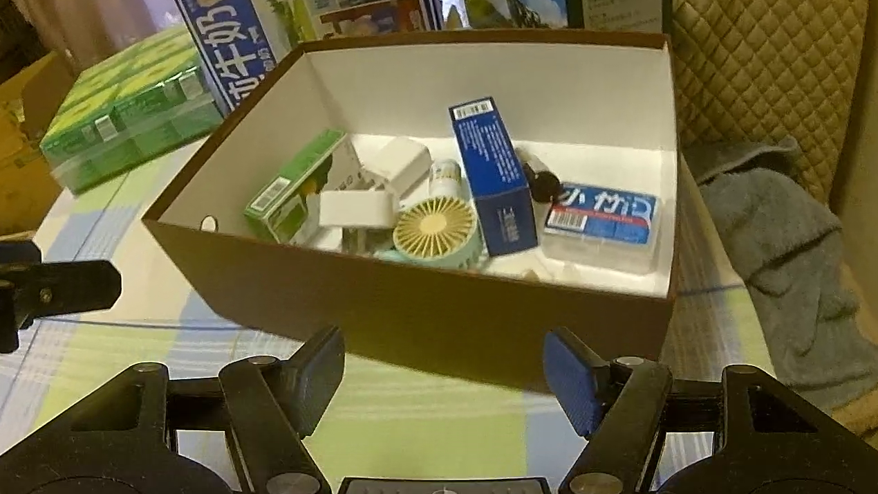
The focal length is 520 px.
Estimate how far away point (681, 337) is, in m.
0.311
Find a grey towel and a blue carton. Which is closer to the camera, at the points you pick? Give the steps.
Grey towel: at (781, 238), depth ≈ 56.5 cm
Blue carton: at (497, 182), depth ≈ 35.4 cm
Depths: 35.4 < 56.5
Closer to the camera: blue carton
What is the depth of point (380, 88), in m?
0.489
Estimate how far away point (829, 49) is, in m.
0.563
